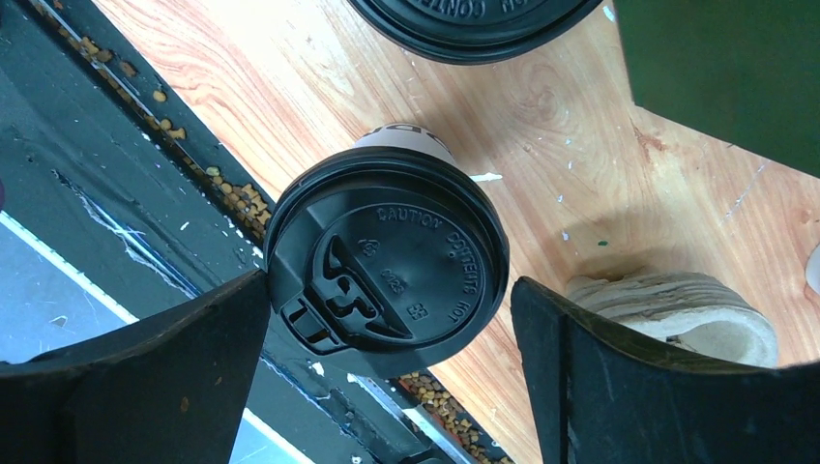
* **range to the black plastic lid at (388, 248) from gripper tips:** 1.9 cm
